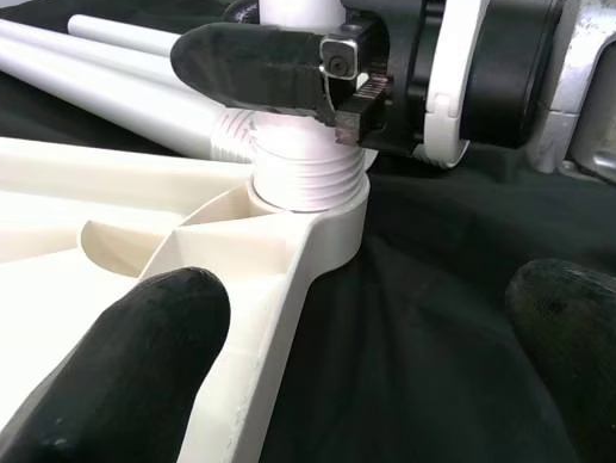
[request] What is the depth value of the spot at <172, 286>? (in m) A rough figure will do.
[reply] Depth: 0.08 m.
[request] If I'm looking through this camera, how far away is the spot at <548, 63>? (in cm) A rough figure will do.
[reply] Close to 13 cm.
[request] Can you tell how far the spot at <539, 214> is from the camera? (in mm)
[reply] The depth is 272 mm.
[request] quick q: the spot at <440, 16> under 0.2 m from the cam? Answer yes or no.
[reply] Yes
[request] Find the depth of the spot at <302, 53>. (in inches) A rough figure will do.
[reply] It's 6 in away.
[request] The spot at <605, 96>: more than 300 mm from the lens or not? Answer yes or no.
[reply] No
